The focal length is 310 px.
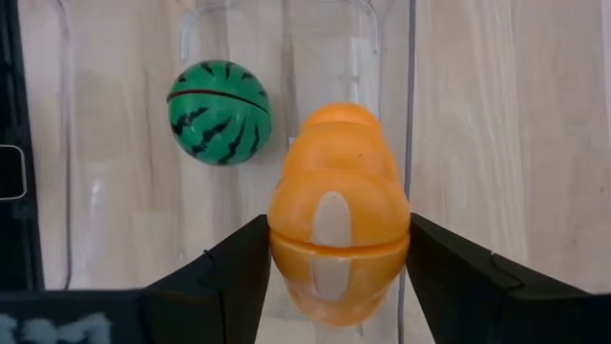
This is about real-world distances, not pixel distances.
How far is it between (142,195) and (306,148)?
0.202 meters

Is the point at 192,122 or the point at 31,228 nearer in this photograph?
the point at 192,122

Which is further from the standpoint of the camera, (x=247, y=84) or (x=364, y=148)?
(x=247, y=84)

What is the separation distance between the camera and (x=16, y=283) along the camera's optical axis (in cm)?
26.3

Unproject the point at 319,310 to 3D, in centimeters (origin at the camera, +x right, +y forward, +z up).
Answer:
(0.3, 8.5, -3.7)

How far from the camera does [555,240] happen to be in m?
0.188

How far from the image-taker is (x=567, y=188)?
18.6 cm

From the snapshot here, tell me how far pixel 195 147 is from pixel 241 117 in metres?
0.030

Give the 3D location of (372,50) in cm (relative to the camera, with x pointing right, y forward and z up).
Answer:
(4.3, 20.4, 8.1)

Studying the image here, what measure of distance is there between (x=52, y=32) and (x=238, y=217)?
21.5 centimetres

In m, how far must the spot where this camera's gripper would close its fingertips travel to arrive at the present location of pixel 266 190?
0.117

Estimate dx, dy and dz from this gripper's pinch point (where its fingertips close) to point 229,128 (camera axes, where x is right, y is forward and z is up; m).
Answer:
(-0.051, 0.054, 0.042)

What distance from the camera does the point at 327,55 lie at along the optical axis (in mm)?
209

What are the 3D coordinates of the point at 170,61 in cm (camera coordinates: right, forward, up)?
(-10.2, 23.0, 8.3)

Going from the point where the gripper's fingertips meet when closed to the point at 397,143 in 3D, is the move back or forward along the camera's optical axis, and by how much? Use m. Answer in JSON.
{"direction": "forward", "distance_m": 0.094}

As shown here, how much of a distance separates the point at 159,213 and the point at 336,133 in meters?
0.199

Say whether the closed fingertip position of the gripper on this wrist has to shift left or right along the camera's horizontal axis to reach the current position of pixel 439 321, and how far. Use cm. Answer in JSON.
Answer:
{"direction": "right", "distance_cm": 2.4}

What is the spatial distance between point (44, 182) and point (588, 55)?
15.73 inches

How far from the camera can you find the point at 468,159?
0.195 m

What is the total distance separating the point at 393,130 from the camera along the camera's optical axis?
20.3 cm

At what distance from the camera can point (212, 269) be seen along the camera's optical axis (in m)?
0.066

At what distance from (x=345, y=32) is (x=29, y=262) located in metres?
0.317

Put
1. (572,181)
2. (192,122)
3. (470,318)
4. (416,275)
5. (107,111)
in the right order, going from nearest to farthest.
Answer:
(470,318), (416,275), (192,122), (572,181), (107,111)

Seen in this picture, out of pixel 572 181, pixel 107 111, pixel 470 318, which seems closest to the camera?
pixel 470 318

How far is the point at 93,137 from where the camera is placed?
0.801 feet

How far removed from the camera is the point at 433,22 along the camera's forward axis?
0.644ft

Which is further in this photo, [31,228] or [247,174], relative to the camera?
[31,228]
